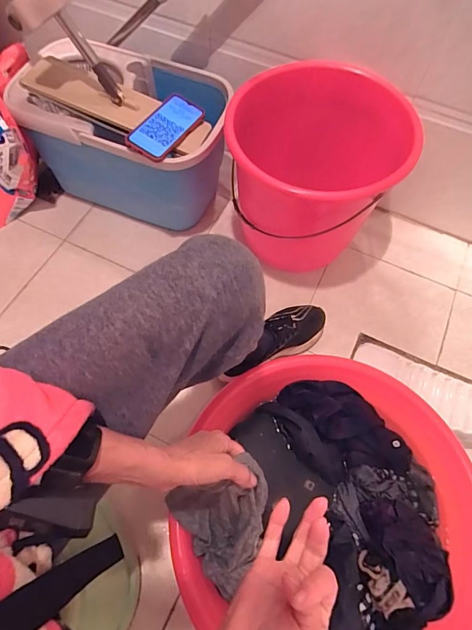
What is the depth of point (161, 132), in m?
0.718
